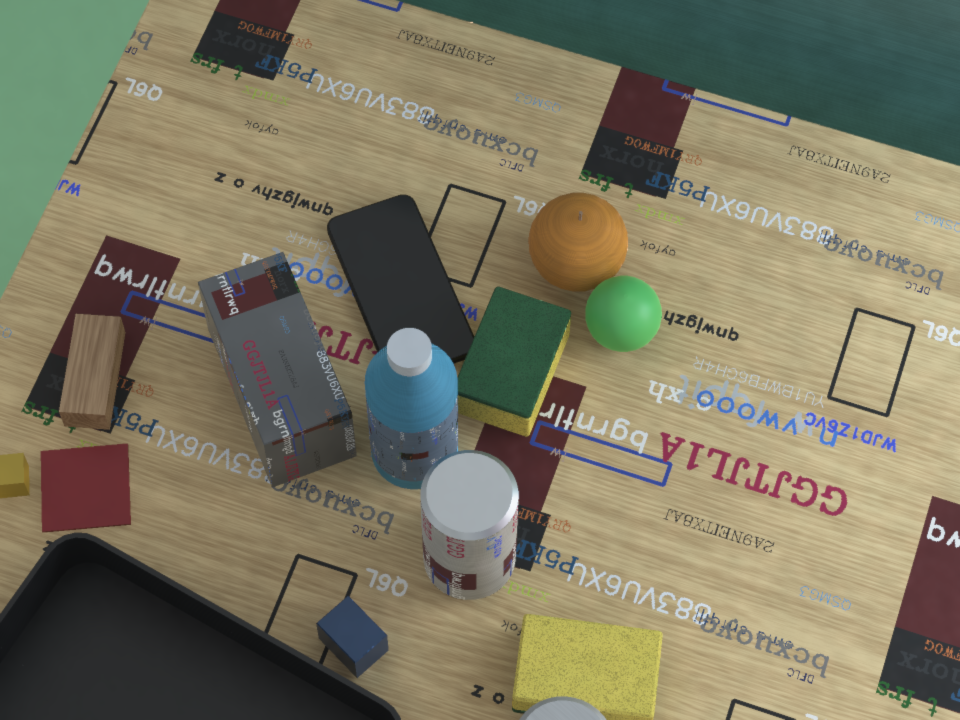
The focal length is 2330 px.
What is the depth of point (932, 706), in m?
1.621
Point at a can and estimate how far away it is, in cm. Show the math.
Pixel: (469, 524)
Edges: (422, 525), (516, 525)
Span in pixels = 516 - 422 = 94 px
Physical span ~ 6.3 cm
Distance from the camera = focal length * physical span / span in pixels = 2330 * 6.3 / 94 = 156.2 cm
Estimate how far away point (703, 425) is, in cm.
171.5
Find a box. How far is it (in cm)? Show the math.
Pixel: (278, 369)
Edges: (238, 267), (319, 469)
Span in pixels = sqrt((319 - 238)**2 + (469 - 267)**2) = 218 px
Physical span ~ 15.8 cm
Distance from the camera = focal length * physical span / span in pixels = 2330 * 15.8 / 218 = 168.9 cm
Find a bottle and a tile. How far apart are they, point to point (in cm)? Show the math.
Bottle: at (411, 407), depth ~ 158.0 cm
Tile: at (85, 488), depth ~ 168.9 cm
Difference in the image plane ~ 24.8 cm
Depth difference = 168.9 - 158.0 = 10.9 cm
Total distance = sqrt(difference in the image plane**2 + depth difference**2) = sqrt(24.8**2 + 10.9**2) = 27.1 cm
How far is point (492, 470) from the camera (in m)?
1.566
